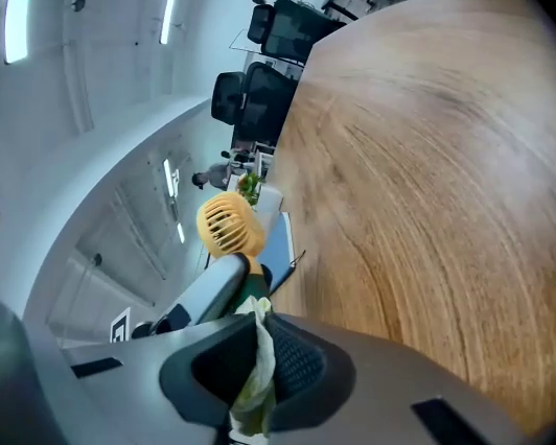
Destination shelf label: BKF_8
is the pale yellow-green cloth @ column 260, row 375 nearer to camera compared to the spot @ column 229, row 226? yes
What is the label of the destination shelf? BKF_8
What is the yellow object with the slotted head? It appears to be a slotted kitchen utensil, such as a spatula or turner.
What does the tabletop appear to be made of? Wood or a wood-grain laminate
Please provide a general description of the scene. The view is tilted and shows a large table with several items near its edge, seen past the jaws of a gripper. Behind it is a bright indoor room with white surfaces, lit ceiling fixtures and a person in the background.
